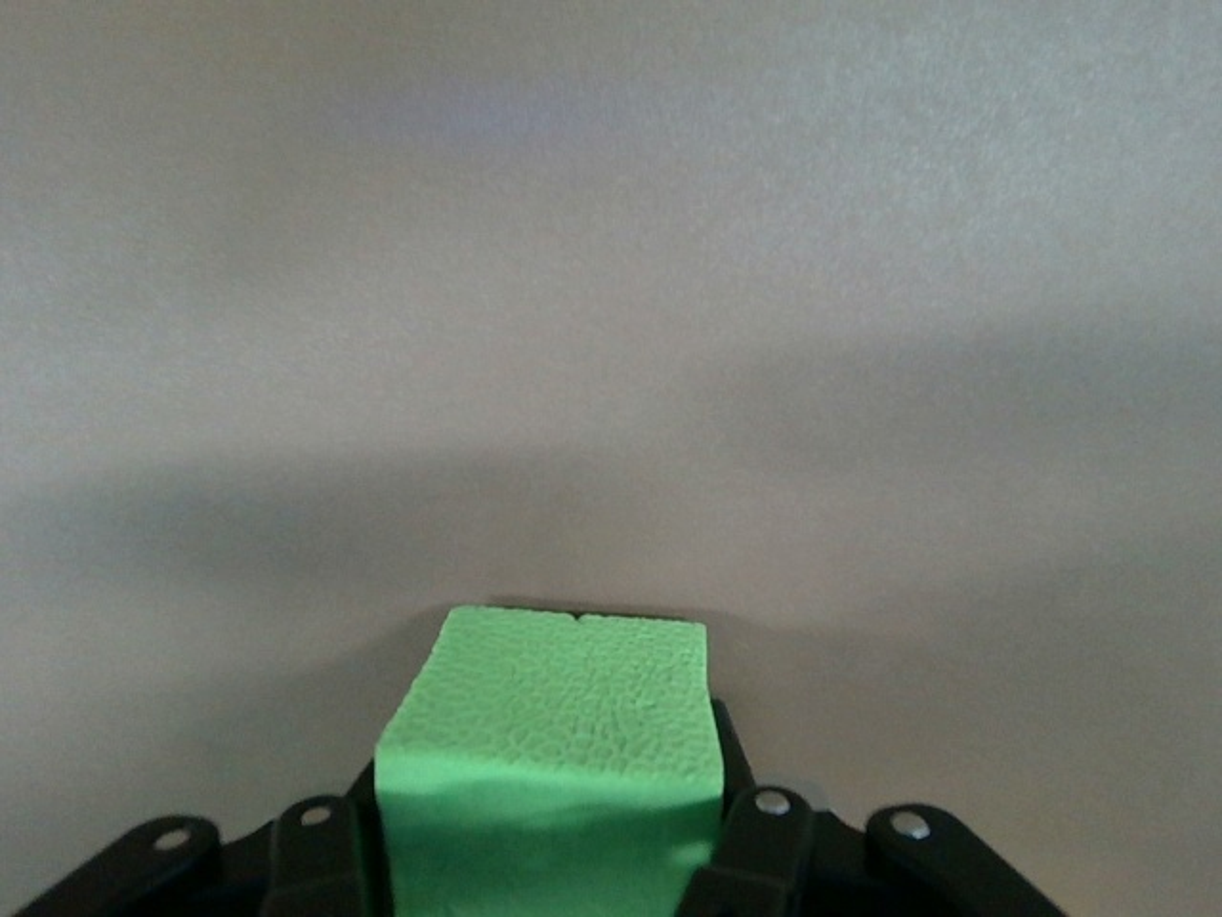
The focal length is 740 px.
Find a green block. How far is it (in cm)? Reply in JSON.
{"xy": [548, 755], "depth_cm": 12.0}
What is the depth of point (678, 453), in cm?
17.6
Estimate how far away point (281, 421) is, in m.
0.179
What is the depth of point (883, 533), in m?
0.177
